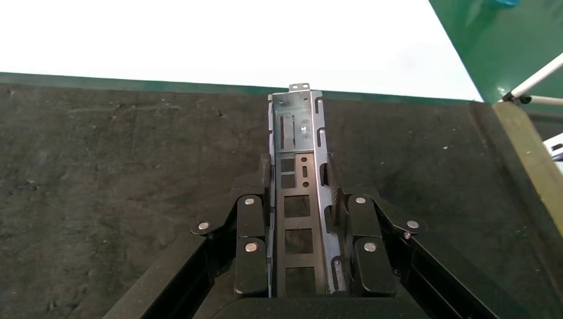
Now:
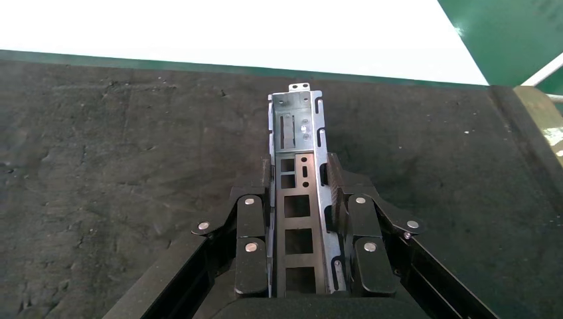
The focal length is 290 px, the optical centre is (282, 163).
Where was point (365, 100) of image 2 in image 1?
[352, 118]
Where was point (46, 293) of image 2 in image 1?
[68, 296]
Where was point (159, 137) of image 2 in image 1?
[163, 156]
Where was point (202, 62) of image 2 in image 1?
[201, 82]
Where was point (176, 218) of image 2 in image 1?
[179, 230]
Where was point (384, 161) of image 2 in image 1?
[367, 177]
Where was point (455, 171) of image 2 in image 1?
[432, 185]
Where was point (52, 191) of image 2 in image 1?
[70, 206]
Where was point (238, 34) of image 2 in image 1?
[235, 54]
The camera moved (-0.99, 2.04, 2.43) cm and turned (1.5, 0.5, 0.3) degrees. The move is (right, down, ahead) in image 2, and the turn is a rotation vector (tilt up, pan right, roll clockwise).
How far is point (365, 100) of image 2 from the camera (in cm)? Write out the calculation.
In image 1: (352, 118)
Lens distortion: small
Without the rotation = (352, 118) rotated by (-1.5, -0.5, -0.3) degrees = (349, 125)
Parallax in y = 125 - 100 = 25 px
Pixels from centre = 125 - 163 = -38 px
Depth = (focal length * move down - pixels from centre * move ahead) / parallax = (290 * 2.04 - (-38) * 2.43) / 25 = (591.6 - (-92.34)) / 25 = 683.94 / 25 = 27.4 cm
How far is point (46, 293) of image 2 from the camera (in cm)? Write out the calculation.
In image 1: (68, 296)
Lens distortion: small
Without the rotation = (68, 296) rotated by (-1.5, -0.5, -0.3) degrees = (62, 307)
Parallax in x = 62 - 46 = 16 px
Pixels from centre = 62 - 282 = -220 px
Depth = (focal length * move right - pixels from centre * move ahead) / parallax = (290 * (-0.99) - (-220) * 2.43) / 16 = (-287.1 - (-534.6)) / 16 = 247.5 / 16 = 15.5 cm
